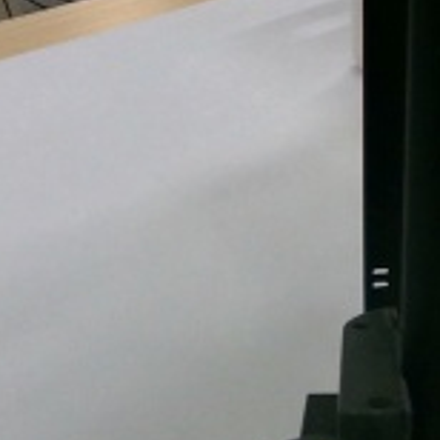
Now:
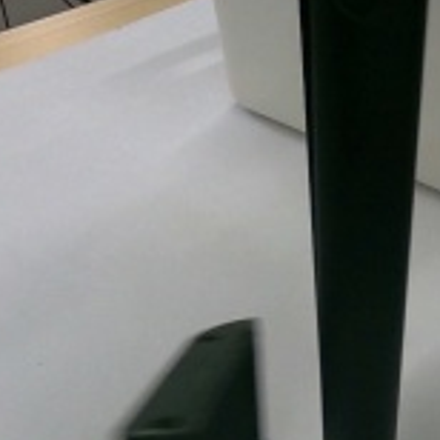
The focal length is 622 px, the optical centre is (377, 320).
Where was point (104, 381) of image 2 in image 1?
[248, 295]
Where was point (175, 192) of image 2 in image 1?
[302, 142]
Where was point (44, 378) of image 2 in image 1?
[195, 288]
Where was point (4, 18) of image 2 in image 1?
out of view
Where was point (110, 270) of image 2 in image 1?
[247, 203]
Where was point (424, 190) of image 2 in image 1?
out of view
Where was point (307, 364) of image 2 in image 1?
hidden
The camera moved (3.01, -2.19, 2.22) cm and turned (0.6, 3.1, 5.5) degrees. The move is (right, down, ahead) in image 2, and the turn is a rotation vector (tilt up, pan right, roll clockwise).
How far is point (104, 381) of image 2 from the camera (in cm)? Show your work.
Match in image 1: (248, 295)
Lens distortion: small
Without the rotation = (248, 295) rotated by (-0.6, -3.1, -5.5) degrees = (211, 315)
Shift in x = 211 - 104 = 107 px
Pixels from centre = 211 - 377 = -166 px
Depth = (focal length * move right - pixels from centre * move ahead) / shift = (622 * 3.01 - (-166) * 2.22) / 107 = (1872.22 - (-368.52)) / 107 = 2240.74 / 107 = 20.9 cm
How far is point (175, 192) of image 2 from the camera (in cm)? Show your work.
Match in image 1: (302, 142)
Lens distortion: small
Without the rotation = (302, 142) rotated by (-0.6, -3.1, -5.5) degrees = (251, 157)
Shift in x = 251 - 175 = 76 px
Pixels from centre = 251 - 377 = -126 px
Depth = (focal length * move right - pixels from centre * move ahead) / shift = (622 * 3.01 - (-126) * 2.22) / 76 = (1872.22 - (-279.72)) / 76 = 2151.94 / 76 = 28.3 cm
